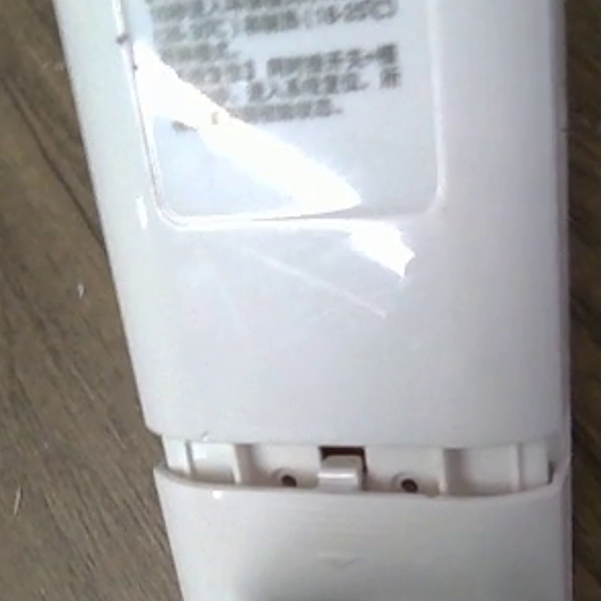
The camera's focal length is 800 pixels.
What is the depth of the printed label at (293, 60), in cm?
8.4
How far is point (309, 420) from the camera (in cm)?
9.4
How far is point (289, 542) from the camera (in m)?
0.100
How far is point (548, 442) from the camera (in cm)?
9.3
